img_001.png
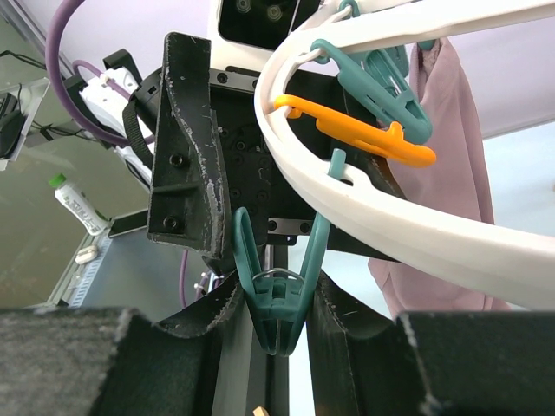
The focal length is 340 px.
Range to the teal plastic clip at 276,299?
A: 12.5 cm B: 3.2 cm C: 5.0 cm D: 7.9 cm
A
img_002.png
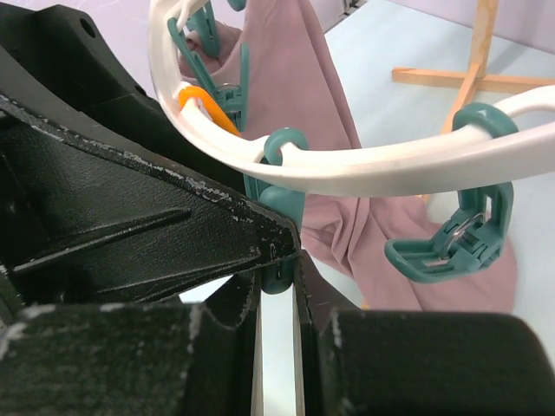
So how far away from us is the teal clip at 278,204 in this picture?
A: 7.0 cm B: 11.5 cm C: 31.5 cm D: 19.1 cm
B
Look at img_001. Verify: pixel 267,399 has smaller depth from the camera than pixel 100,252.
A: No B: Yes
B
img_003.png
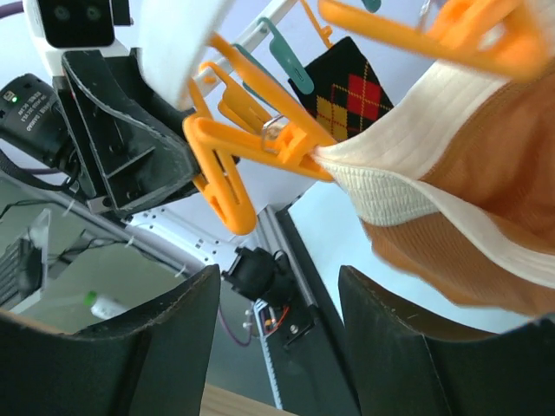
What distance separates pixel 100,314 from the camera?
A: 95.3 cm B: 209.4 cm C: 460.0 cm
A
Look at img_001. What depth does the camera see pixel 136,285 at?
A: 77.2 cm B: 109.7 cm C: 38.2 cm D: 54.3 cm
A
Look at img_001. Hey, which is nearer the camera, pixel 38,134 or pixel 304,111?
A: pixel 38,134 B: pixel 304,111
B
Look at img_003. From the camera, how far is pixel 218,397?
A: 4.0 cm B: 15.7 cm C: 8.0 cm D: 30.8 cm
B
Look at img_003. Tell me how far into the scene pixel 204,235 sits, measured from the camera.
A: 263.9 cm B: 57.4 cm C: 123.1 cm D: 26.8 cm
B
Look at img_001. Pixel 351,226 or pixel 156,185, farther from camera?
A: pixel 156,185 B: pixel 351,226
A
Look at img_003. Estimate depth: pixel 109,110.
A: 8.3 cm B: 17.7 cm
B
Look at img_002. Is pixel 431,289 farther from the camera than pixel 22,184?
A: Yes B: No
A
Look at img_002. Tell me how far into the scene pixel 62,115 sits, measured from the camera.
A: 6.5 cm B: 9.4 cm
B
